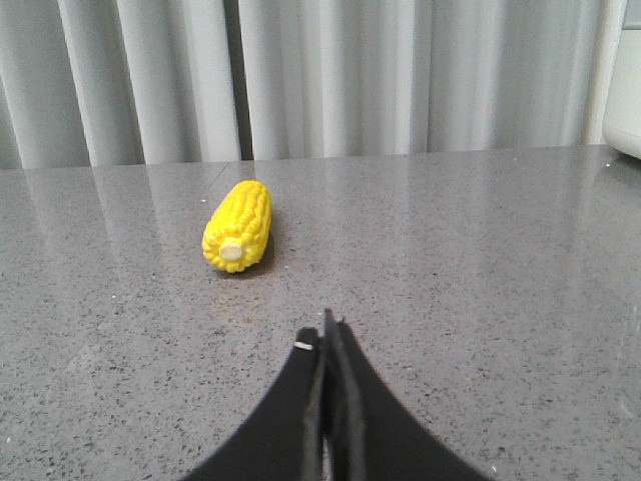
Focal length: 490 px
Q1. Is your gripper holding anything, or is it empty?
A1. It looks empty.

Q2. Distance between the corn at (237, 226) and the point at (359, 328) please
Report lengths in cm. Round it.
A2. Roughly 13 cm

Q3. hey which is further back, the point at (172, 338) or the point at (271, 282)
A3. The point at (271, 282)

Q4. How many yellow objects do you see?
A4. There is one yellow object.

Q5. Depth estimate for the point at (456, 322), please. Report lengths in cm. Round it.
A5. Roughly 31 cm

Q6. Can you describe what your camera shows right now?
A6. A yellow object that looks like an ear of corn lies on a speckled grey countertop. Behind the counter is a pale surface with vertical folds or panels, and part of a white object shows at the right edge. The dark, blurry tips of my gripper are at the bottom of the view.

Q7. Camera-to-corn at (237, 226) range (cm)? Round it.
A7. Roughly 38 cm

